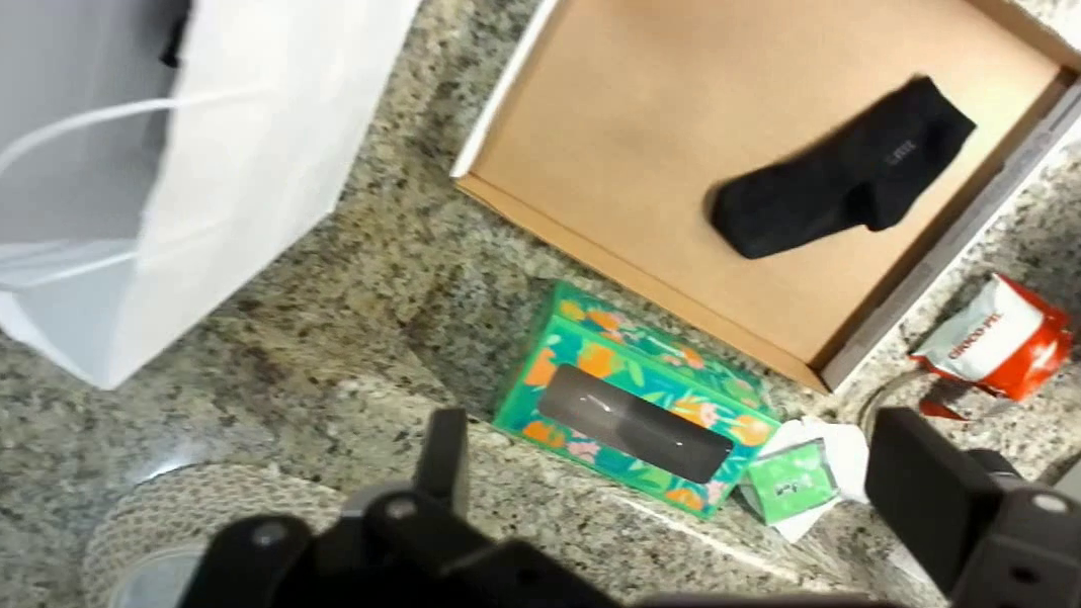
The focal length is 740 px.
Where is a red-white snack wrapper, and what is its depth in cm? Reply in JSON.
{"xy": [1001, 340], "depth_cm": 65.0}
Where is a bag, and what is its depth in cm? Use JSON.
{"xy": [278, 173], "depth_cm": 47.4}
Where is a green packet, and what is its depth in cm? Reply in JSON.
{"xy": [793, 481], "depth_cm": 72.8}
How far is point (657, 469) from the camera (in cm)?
67.9
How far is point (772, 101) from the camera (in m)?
0.619
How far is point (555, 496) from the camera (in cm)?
67.0
